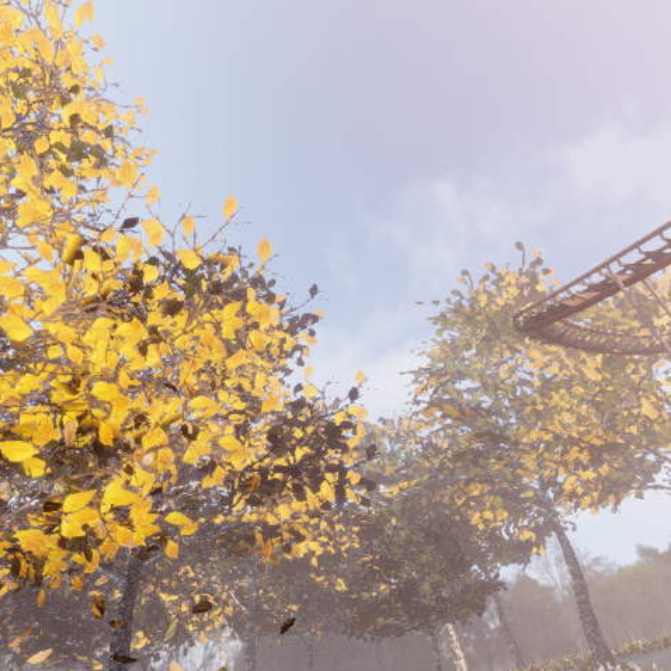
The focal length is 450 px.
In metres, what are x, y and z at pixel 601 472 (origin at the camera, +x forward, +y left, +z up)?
(37.48, -23.83, -12.30)

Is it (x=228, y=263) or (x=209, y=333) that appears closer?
(x=228, y=263)

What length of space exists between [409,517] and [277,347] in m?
23.5

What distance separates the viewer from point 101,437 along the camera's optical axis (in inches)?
324

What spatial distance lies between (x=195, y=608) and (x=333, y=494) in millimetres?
17389

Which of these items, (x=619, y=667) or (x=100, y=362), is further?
(x=619, y=667)

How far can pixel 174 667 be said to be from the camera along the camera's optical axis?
9.71 metres

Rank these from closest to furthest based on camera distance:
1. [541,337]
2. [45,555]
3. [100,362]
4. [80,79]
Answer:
[100,362] → [45,555] → [80,79] → [541,337]

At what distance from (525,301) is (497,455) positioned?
829 inches

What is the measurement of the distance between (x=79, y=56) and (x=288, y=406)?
4837cm

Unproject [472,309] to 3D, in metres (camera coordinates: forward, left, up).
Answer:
(47.02, -14.83, 2.62)

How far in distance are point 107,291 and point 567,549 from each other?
46.0 metres

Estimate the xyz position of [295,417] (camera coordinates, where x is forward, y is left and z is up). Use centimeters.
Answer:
(2693, 225, -501)

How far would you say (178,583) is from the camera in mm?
42419

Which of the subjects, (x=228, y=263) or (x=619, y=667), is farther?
(x=619, y=667)

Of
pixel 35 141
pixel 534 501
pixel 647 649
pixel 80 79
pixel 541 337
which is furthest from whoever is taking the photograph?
pixel 534 501

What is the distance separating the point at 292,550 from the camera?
29.6 metres

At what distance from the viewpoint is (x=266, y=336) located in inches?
1239

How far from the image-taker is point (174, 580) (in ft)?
139

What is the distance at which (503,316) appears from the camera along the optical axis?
50.9m

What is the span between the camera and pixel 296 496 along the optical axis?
25289mm

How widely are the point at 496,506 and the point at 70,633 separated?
3585 centimetres

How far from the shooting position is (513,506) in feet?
158
